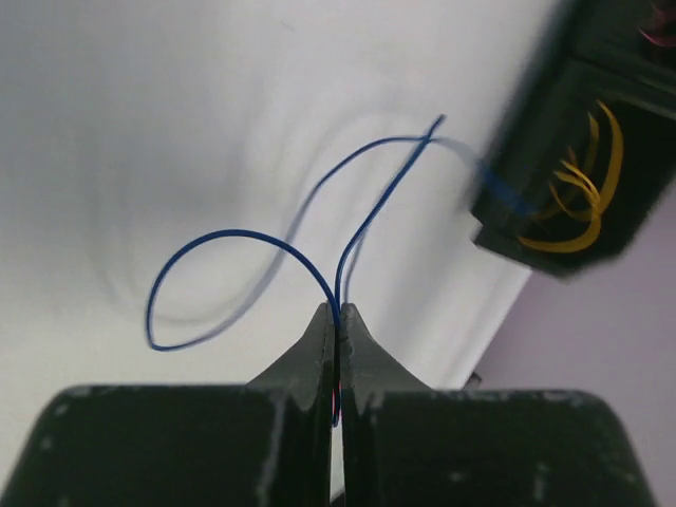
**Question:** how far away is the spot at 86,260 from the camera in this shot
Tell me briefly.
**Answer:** Along the camera's viewing axis, the spot at 86,260 is 4.9 in out.

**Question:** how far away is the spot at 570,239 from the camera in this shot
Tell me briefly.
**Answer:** Along the camera's viewing axis, the spot at 570,239 is 11.5 in out.

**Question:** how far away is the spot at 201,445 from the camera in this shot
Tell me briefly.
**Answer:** Along the camera's viewing axis, the spot at 201,445 is 1.2 in out.

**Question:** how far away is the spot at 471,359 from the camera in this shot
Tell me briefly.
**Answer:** Along the camera's viewing axis, the spot at 471,359 is 22.8 in out.

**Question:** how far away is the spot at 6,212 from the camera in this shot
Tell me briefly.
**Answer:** Along the camera's viewing axis, the spot at 6,212 is 4.1 in out.

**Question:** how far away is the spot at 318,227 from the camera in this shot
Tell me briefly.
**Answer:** Along the camera's viewing axis, the spot at 318,227 is 7.5 in out.

